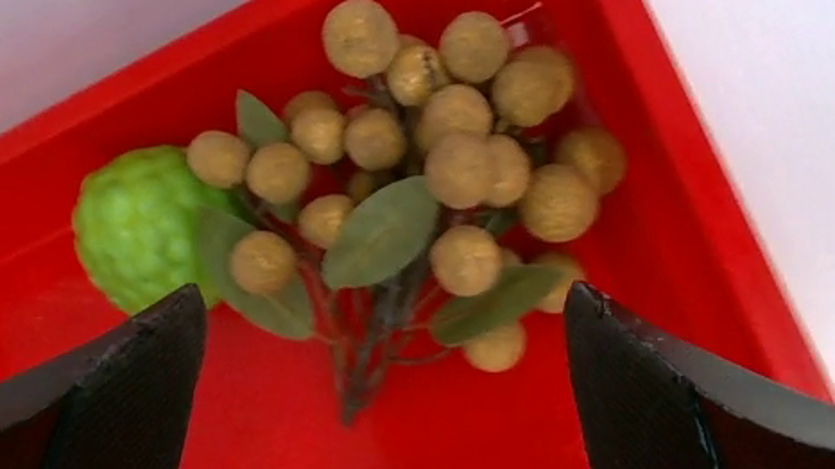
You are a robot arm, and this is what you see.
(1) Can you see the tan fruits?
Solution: yep
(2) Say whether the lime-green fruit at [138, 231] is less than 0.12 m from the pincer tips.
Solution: nope
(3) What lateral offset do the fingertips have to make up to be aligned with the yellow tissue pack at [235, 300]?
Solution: I can't tell, because I don't see any yellow tissue pack.
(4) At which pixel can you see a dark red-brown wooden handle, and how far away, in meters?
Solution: This image doesn't seem to have a dark red-brown wooden handle in it.
